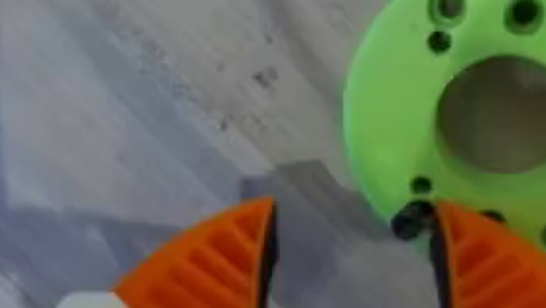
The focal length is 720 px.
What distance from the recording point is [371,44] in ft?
0.636

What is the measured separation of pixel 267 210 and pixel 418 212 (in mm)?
43

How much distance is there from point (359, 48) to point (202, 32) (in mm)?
56

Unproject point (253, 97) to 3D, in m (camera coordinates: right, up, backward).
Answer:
(-0.006, 0.017, -0.228)

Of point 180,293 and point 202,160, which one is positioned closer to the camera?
point 180,293

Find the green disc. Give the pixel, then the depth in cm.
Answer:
(515, 107), 20.2 cm

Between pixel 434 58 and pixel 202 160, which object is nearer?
pixel 434 58

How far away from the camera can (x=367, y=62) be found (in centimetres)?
19.5

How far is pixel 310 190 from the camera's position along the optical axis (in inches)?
9.07

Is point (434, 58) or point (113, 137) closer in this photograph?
point (434, 58)

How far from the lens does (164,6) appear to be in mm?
229

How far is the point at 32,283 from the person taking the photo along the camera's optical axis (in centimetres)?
27.5

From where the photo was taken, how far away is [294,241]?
0.237 meters

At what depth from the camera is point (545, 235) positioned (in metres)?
0.194

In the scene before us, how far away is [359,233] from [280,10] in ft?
0.241

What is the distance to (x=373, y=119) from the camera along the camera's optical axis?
198 millimetres

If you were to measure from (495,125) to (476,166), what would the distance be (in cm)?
1.3

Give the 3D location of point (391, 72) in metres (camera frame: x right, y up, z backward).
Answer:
(0.032, 0.022, -0.193)
